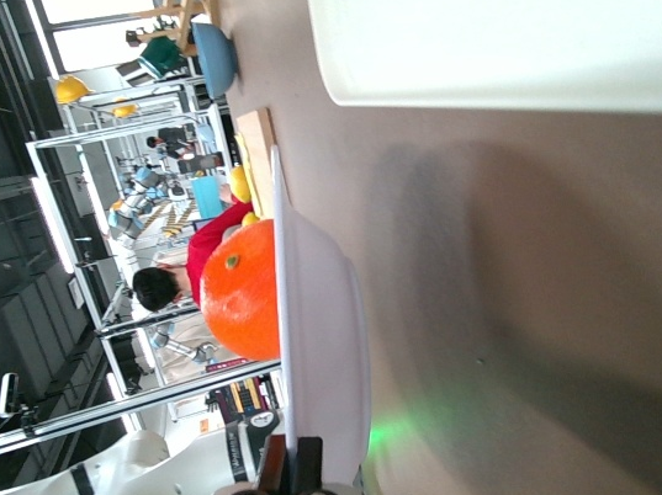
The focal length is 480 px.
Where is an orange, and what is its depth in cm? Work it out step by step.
Position in the image: (238, 278)
Opposite edges: (235, 232), (242, 356)
Apparent span = sqrt((242 - 235)^2 + (356 - 232)^2) = 124 px
True span: about 7.1 cm
Distance = focal length * true span / apparent span = 480 * 7.1 / 124 = 27.5 cm
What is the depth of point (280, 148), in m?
0.661
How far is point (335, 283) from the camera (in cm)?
18.9
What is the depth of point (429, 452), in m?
0.374
